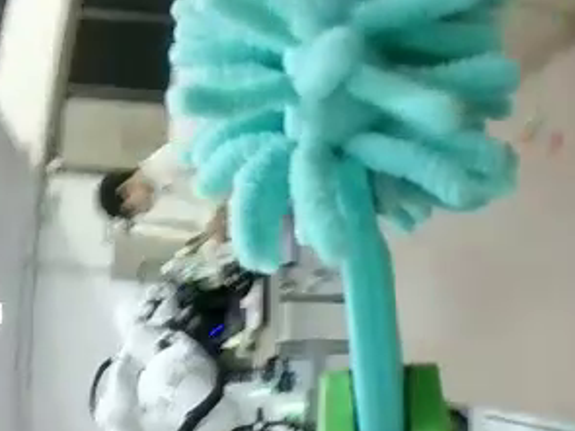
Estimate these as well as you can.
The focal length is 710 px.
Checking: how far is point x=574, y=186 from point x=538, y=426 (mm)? 310
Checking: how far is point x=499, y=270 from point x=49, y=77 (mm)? 4739
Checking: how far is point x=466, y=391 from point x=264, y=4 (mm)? 1080
